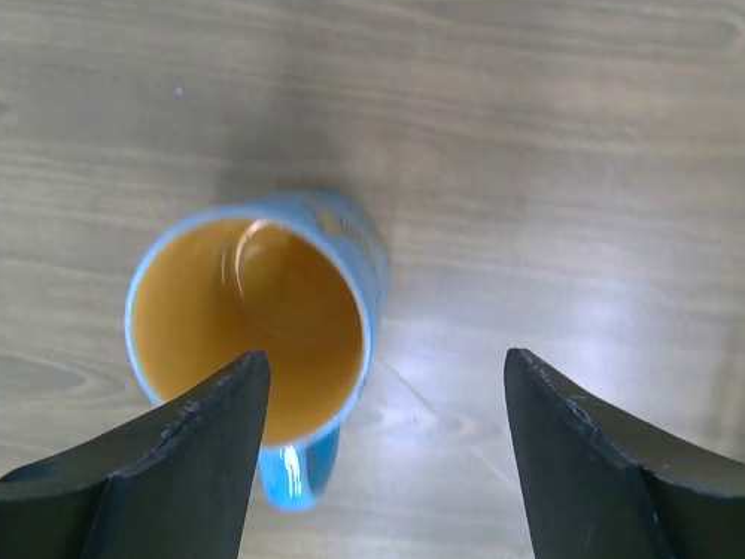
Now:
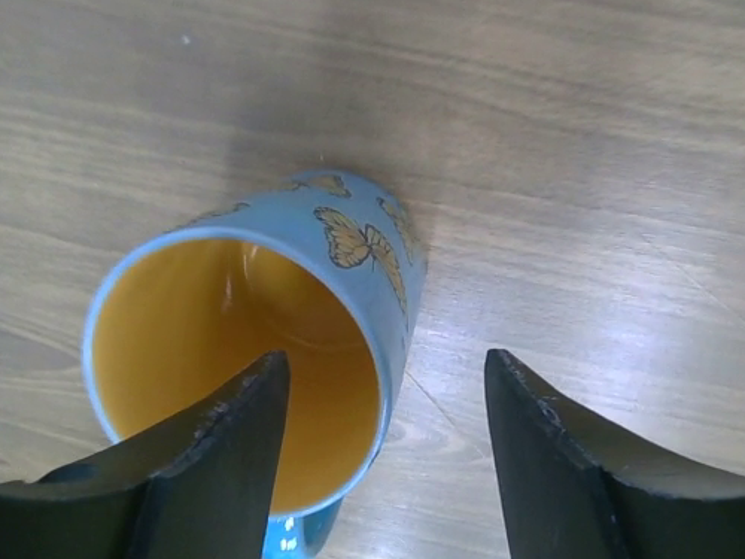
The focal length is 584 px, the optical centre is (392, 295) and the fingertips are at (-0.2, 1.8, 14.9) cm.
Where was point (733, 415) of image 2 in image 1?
[658, 370]
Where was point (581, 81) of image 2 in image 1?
[501, 105]
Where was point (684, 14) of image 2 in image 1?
[572, 50]
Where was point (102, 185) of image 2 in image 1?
[106, 217]
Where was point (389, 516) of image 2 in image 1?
[373, 497]
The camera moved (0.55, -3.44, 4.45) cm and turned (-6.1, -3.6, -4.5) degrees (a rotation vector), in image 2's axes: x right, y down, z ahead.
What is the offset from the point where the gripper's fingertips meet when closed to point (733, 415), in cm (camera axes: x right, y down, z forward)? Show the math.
In image 1: (658, 370)
Lens distortion: small
Corrected for the turn = (658, 370) rotated by (6.1, 3.6, 4.5) degrees = (696, 331)
Parallax in y = 331 - 415 = -84 px
Pixels from centre = 331 - 295 = 36 px
Depth = (focal length · move down - pixels from centre · move ahead) / parallax = (584 · (-3.44) - 36 · 4.45) / (-84) = (-2008.96 - 160.2) / (-84) = -2169.16 / (-84) = 25.8 cm
Right of the camera ≈ 15.3 cm
Down from the camera ≈ 5.4 cm
Offset = (right, down, depth) - fingertips = (15.3, 5.4, 25.8) - (-0.2, 1.8, 14.9) = (15.5, 3.6, 10.9) cm
Between the fingers? no
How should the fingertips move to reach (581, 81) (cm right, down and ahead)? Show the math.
In image 1: (501, 105)
Lens distortion: small
Corrected for the turn = (501, 105) rotated by (6.1, 3.6, 4.5) degrees = (563, 41)
Parallax in y = 41 - 81 = -40 px
Pixels from centre = 41 - 295 = -254 px
Depth = (focal length · move down - pixels from centre · move ahead) / parallax = (584 · (-3.44) - (-254) · 4.45) / (-40) = (-2008.96 - (-1130.3)) / (-40) = -878.66 / (-40) = 22.0 cm
Right of the camera = (x - centre x) · depth / focal length = (581 - 392) · 22.0 / 584 = 7.1 cm
Down from the camera = (y - centre y) · depth / focal length = (81 - 295) · 22.0 / 584 = -8.1 cm
Offset = (right, down, depth) - fingertips = (7.1, -8.1, 22.0) - (-0.2, 1.8, 14.9) = (7.3, -9.9, 7.1) cm
Between the fingers? no
